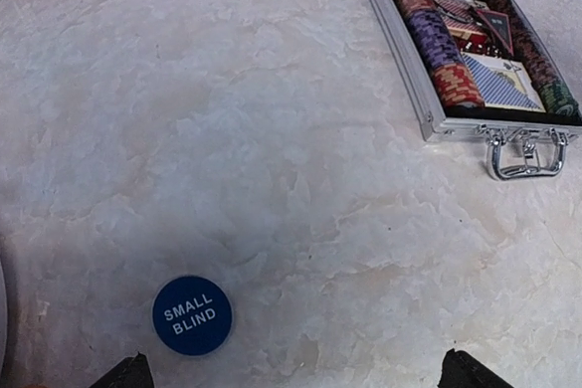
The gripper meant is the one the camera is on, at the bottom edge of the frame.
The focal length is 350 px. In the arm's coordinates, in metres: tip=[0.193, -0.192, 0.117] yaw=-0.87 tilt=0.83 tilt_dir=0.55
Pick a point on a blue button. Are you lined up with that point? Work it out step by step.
Blue button: at (191, 308)
Going straight down, the gripper lands at: (265, 355)
Offset right in the image ≈ -0.044 m
Offset up in the image ≈ 0.028 m
Image right, in the arm's axes = (cos(yaw), sin(yaw)) = (cos(-0.87), sin(-0.87)) = (0.645, -0.764)
Image up, in the arm's axes = (-sin(yaw), cos(yaw)) = (0.764, 0.645)
Move = offset right · image right + offset up · image up = -0.044 · (0.645, -0.764) + 0.028 · (0.764, 0.645) = (-0.007, 0.052) m
Goal = tip + move = (0.193, -0.192) + (-0.007, 0.052) = (0.186, -0.140) m
Distance to move = √((-0.007)² + 0.052²) = 0.052 m
Lined up (within 0.02 m)? 0.052 ≥ 0.02, so no
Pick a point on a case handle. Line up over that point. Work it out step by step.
Case handle: at (531, 168)
Going straight down, the gripper lands at: (265, 355)
Offset right in the image ≈ 0.233 m
Offset up in the image ≈ 0.132 m
Image right, in the arm's axes = (cos(yaw), sin(yaw)) = (cos(-0.87), sin(-0.87)) = (0.645, -0.764)
Image up, in the arm's axes = (-sin(yaw), cos(yaw)) = (0.764, 0.645)
Move = offset right · image right + offset up · image up = 0.233 · (0.645, -0.764) + 0.132 · (0.764, 0.645) = (0.251, -0.093) m
Goal = tip + move = (0.193, -0.192) + (0.251, -0.093) = (0.444, -0.285) m
Distance to move = √(0.251² + (-0.093)²) = 0.268 m
Lined up to begin with (within 0.02 m)? 0.268 ≥ 0.02, so no
